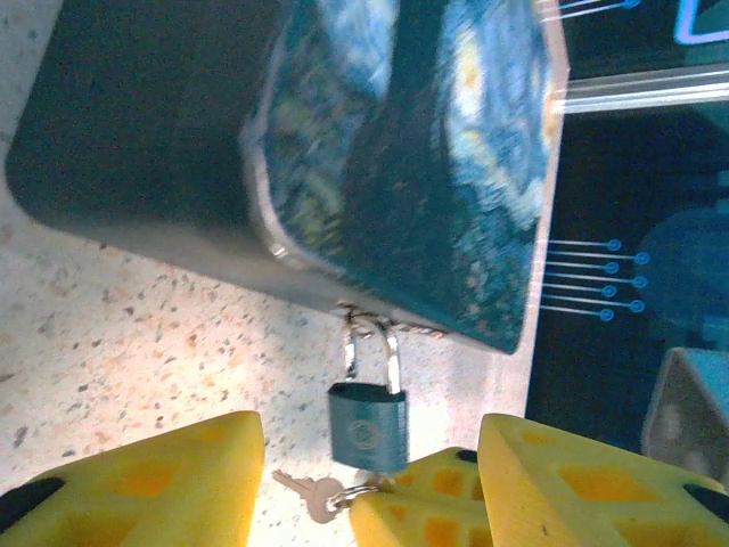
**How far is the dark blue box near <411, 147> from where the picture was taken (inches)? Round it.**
3 inches

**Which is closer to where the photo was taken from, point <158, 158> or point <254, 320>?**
Point <158, 158>

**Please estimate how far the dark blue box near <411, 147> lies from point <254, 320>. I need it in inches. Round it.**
4 inches

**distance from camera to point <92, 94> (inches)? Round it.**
3 inches

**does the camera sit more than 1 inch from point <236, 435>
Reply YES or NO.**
YES

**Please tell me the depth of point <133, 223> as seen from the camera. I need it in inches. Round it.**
3 inches

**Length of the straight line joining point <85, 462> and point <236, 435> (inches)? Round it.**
1 inch

